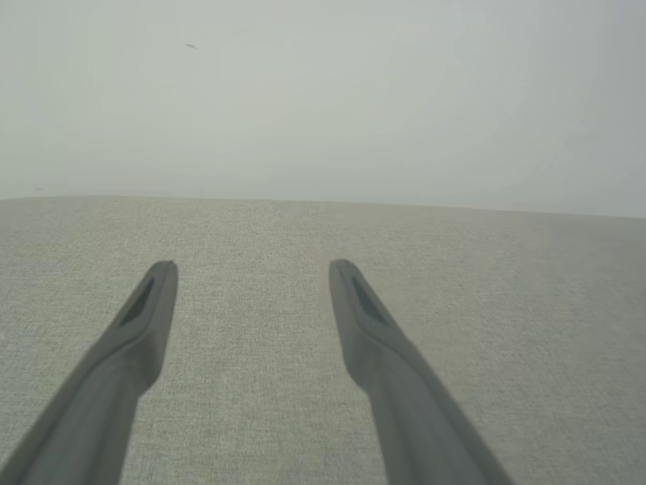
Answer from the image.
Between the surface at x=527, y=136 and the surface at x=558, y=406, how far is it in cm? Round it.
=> approx 53cm
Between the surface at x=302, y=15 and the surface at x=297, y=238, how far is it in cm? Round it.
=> approx 33cm
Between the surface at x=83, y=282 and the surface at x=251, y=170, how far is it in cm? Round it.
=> approx 38cm
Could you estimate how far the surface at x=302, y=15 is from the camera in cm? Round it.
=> The depth is 53cm.
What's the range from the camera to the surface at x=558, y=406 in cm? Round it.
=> The camera is 25cm from the surface at x=558, y=406.
